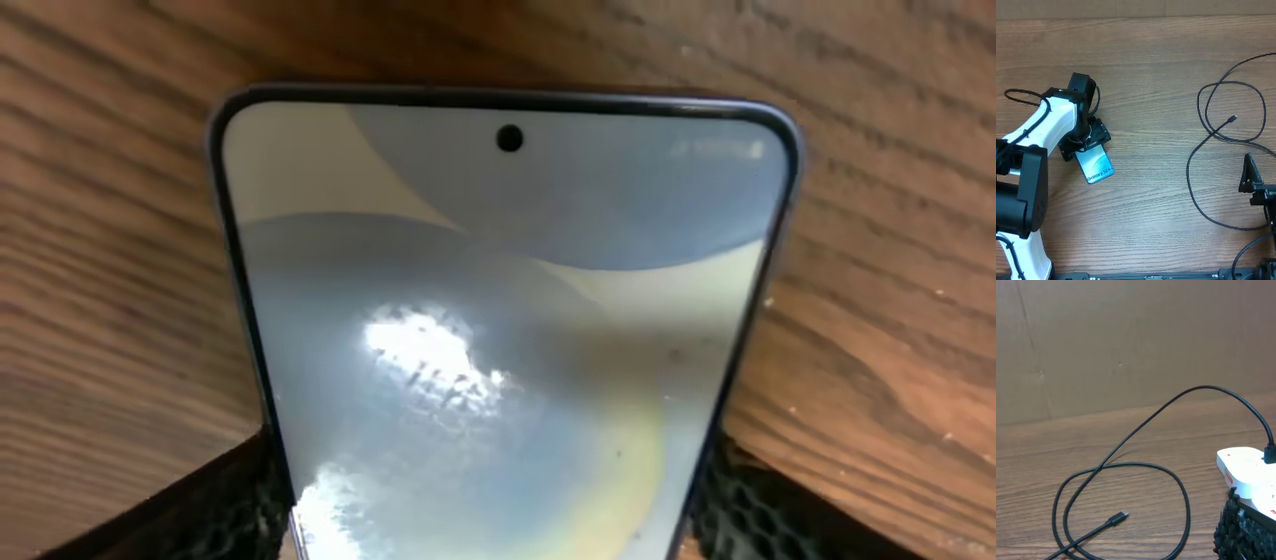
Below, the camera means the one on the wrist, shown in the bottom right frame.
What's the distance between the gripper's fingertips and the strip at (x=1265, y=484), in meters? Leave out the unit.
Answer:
0.258
